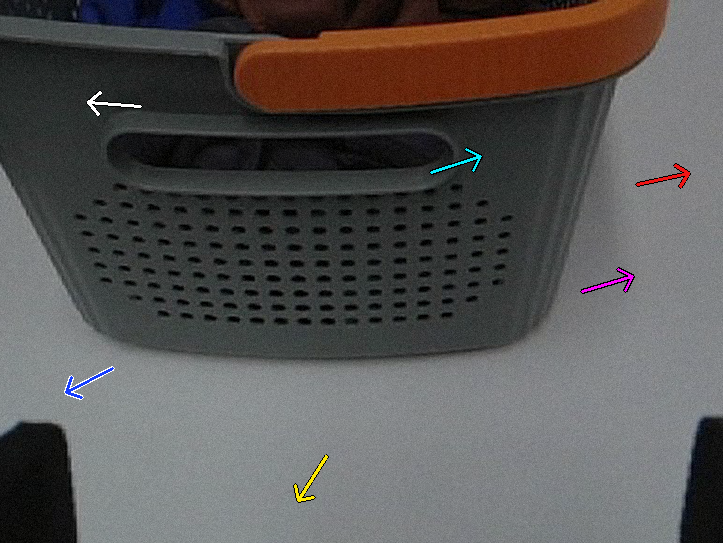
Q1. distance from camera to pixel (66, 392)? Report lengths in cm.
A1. 42.5 centimetres.

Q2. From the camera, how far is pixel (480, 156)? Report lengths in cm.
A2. 32.1 centimetres.

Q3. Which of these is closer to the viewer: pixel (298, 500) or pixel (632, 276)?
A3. Pixel (298, 500).

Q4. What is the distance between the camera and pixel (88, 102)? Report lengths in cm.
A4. 30.6 centimetres.

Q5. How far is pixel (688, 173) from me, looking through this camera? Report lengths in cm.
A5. 50.6 centimetres.

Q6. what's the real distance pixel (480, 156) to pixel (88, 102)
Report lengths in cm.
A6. 13.3 centimetres.

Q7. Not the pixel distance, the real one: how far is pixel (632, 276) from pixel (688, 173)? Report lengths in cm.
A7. 8.6 centimetres.

